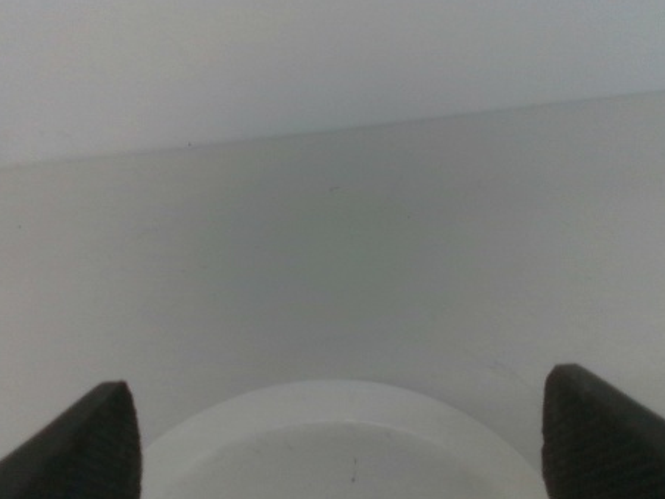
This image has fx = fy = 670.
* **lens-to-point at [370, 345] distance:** 37.7 cm.
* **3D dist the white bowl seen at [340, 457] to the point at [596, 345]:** 15.6 cm.
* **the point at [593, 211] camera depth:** 49.3 cm.
